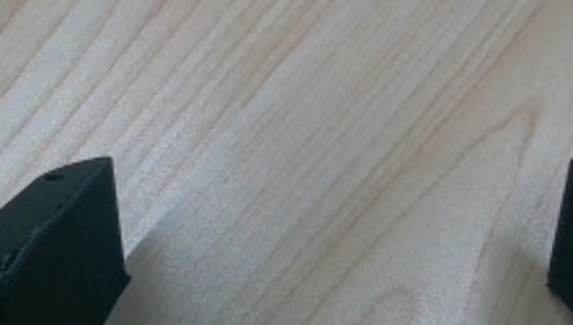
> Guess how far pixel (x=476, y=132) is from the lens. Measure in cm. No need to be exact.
About 12 cm.
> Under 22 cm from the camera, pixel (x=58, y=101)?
Yes.
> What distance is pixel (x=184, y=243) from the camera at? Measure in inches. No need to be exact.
That's 4 in.
